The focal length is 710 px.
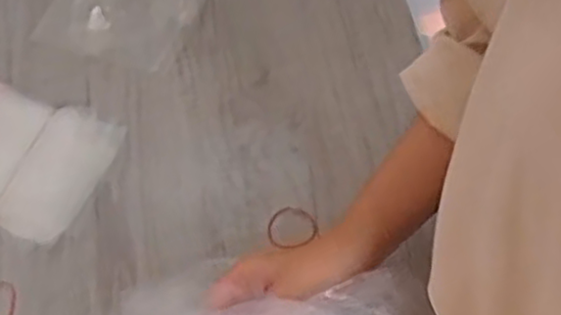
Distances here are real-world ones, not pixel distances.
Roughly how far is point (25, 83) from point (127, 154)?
0.134 metres

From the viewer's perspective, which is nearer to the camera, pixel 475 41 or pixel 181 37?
pixel 475 41

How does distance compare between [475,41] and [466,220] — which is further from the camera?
[475,41]

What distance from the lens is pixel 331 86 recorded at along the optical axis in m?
0.628

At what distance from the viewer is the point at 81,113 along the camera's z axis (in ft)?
2.112

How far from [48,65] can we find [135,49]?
0.083 m

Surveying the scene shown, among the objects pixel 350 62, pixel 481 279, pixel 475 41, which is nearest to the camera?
pixel 481 279

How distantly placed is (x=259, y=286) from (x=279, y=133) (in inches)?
6.68

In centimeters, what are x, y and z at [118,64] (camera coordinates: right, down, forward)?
(-14.6, -8.5, 65.8)

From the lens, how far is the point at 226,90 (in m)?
0.636

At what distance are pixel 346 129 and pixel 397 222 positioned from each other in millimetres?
161

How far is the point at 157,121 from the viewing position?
627 millimetres

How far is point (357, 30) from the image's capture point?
2.170 ft

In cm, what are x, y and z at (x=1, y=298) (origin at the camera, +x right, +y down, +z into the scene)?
(-21.9, 11.1, 59.9)

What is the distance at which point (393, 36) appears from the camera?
65.1cm

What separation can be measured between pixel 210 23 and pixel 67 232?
22.4cm

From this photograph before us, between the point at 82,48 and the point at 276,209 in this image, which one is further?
the point at 82,48

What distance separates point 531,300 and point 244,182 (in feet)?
1.067

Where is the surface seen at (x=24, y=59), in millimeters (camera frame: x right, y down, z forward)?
(-240, -94, 695)

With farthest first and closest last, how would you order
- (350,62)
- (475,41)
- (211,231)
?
1. (350,62)
2. (211,231)
3. (475,41)

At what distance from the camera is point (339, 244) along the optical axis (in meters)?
0.472

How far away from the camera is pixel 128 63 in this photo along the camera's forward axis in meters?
0.656

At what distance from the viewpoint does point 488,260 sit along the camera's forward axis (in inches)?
13.19
